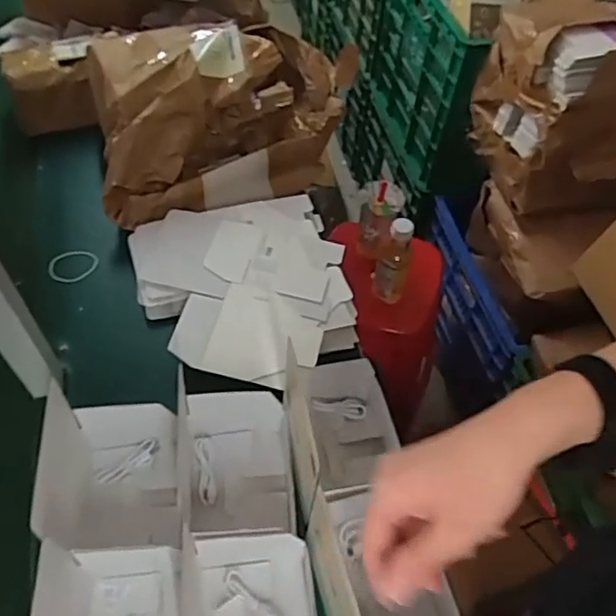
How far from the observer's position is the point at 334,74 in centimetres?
109.1

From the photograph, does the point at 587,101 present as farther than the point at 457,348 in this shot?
No

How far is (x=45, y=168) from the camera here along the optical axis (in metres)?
1.027

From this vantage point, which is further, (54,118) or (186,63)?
(54,118)

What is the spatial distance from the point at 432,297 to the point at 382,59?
77.2 cm

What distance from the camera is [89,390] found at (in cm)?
76.7

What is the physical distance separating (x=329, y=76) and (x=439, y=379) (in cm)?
91.1

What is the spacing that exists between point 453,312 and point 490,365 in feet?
0.730

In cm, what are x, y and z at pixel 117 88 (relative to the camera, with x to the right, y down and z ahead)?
(-30.2, -34.8, 90.9)

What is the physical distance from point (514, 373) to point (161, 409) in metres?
0.847

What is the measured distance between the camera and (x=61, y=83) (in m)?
1.029

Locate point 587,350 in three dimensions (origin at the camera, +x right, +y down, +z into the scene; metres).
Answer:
(0.514, 0.076, 1.126)

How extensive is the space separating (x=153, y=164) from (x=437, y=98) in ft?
2.611

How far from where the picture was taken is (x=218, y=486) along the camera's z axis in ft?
2.305

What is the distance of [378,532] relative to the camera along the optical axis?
41.3 cm

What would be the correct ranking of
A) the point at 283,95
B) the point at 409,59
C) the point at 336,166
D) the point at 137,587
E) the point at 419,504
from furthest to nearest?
the point at 336,166 → the point at 409,59 → the point at 283,95 → the point at 137,587 → the point at 419,504

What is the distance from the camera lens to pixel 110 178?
865mm

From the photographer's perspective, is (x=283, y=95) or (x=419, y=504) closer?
(x=419, y=504)

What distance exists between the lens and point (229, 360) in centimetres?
77.6

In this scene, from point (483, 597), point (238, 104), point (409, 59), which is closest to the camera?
point (483, 597)

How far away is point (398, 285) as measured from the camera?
1267 millimetres

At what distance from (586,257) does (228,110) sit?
2.133 ft

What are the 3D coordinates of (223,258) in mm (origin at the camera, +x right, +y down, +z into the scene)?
(-124, -73, 862)
